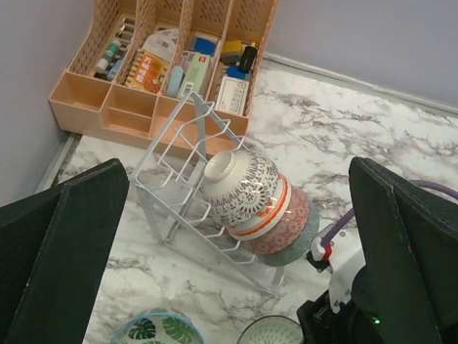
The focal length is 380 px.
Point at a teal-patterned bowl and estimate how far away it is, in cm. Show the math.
Position in the image: (153, 328)
Edges: (120, 329), (196, 329)
Apparent span = 196 − 120 = 76 px
True span ≈ 10.3 cm
Distance = focal length × true span / apparent span = 380 × 10.3 / 76 = 51.5 cm
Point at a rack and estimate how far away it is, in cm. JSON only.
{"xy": [185, 223], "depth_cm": 49.1}
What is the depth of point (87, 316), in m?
0.12
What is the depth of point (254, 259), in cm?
62.9
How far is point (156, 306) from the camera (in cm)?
55.9
